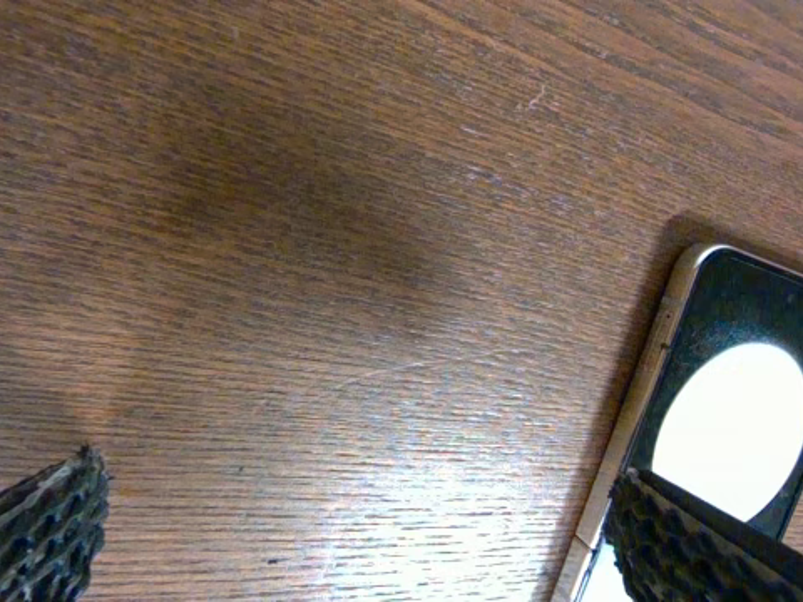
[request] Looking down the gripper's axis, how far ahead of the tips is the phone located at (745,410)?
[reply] About 1.9 inches
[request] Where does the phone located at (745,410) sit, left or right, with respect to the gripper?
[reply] Right
